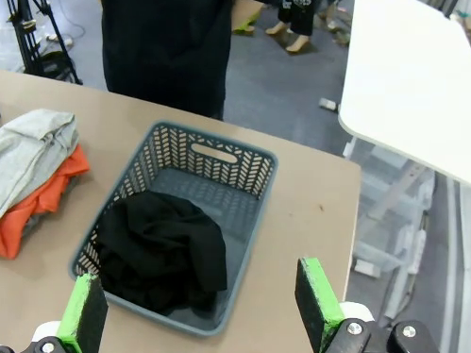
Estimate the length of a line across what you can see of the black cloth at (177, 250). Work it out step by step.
Actual size ≈ 18.0 cm
Opposite edges: (98, 254), (225, 248)
Size in pixels = √((225 − 98)² + (254 − 248)²) = 127 px
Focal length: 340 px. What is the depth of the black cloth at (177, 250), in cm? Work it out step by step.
Depth = focal length × actual size ÷ size in pixels = 340 × 18.0 ÷ 127 = 48.2 cm
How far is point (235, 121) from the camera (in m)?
1.942
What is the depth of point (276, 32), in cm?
242.2
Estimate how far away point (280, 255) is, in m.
0.586
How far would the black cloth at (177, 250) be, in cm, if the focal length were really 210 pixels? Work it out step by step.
Depth = focal length × actual size ÷ size in pixels = 210 × 18.0 ÷ 127 = 29.8 cm
